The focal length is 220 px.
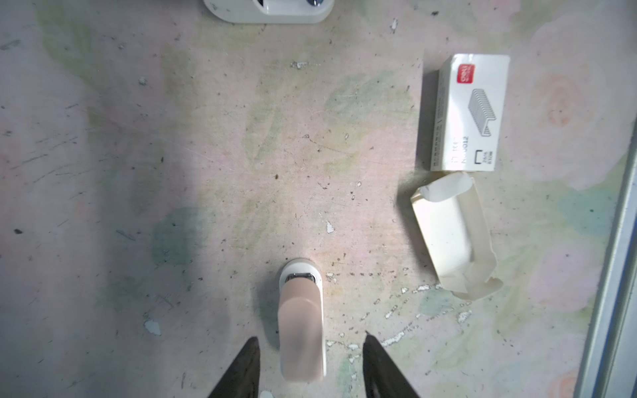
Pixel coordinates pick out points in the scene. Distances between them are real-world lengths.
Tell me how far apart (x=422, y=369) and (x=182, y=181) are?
0.203 metres

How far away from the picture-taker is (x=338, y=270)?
0.486 ft

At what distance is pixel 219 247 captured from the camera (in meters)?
0.143

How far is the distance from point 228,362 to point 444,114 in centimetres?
19.9

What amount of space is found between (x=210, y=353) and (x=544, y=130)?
25.3 centimetres

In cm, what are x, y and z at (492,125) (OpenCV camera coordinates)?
(9.7, -4.5, 11.9)

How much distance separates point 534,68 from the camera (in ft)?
0.427

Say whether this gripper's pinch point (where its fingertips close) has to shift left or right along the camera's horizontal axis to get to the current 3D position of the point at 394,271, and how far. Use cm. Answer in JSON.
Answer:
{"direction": "right", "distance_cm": 5.7}

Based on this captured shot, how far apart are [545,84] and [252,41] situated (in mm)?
172

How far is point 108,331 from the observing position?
150mm

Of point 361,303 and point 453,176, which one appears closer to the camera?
point 453,176

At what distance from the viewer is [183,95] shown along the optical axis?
0.128m

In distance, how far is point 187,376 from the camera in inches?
6.19

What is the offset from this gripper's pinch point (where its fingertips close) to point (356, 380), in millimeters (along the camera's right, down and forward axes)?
(35, 61, 67)

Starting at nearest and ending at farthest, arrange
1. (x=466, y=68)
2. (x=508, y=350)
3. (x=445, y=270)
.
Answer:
(x=466, y=68) < (x=445, y=270) < (x=508, y=350)

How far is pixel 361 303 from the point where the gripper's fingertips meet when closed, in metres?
0.068

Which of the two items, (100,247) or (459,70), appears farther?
(100,247)

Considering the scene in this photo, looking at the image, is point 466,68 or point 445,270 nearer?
point 466,68

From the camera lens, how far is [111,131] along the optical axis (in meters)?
0.130

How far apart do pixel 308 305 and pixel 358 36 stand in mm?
139

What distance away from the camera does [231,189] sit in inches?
5.41

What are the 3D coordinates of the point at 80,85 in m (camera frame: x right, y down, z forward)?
(-0.129, -0.069, 0.126)

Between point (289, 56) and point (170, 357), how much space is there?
0.647ft

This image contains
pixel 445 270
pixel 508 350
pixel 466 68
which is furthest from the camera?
pixel 508 350

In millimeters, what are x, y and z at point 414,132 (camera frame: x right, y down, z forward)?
(63, -47, 135)

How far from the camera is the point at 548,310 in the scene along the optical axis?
15.6cm

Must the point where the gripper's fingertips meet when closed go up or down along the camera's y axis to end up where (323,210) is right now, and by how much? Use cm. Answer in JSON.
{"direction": "up", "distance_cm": 5.3}
